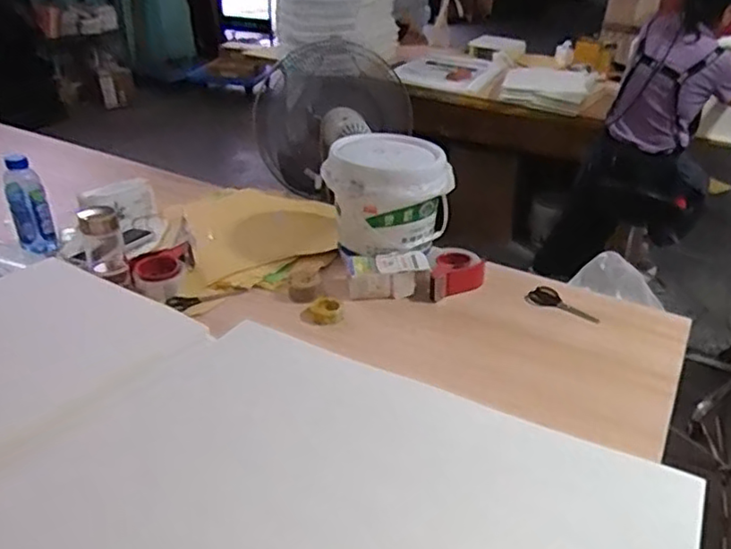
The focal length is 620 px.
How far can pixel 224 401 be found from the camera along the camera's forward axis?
25.76 inches

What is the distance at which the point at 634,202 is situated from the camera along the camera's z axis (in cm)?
230.6

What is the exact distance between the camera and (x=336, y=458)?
0.625 meters

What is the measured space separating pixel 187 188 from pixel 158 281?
2.038 feet

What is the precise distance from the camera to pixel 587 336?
3.955 ft

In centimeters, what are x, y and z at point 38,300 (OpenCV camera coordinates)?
(-51.8, 4.6, 108.9)

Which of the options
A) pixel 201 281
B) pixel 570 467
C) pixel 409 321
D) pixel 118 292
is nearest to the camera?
pixel 570 467

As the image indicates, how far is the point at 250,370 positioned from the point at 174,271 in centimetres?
70.7

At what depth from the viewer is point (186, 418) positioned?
648 millimetres

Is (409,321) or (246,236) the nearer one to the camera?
(409,321)

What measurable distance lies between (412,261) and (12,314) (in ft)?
2.363

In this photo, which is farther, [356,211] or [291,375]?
[356,211]

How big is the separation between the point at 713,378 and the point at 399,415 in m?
1.910

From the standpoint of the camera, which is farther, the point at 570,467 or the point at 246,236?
the point at 246,236

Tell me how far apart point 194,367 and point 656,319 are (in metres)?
0.974

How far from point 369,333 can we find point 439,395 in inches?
22.07

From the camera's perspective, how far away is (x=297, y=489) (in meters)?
0.621

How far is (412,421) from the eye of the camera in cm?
63.1

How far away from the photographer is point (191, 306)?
130.9cm

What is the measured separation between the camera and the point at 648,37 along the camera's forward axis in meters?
2.091

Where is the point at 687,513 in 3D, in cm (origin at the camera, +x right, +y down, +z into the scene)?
(27.3, 20.3, 48.4)

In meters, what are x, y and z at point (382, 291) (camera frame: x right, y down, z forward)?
(0.042, 0.038, 1.322)

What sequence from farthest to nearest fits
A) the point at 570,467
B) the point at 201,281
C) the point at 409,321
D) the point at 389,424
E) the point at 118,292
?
the point at 201,281 > the point at 409,321 > the point at 118,292 > the point at 389,424 > the point at 570,467
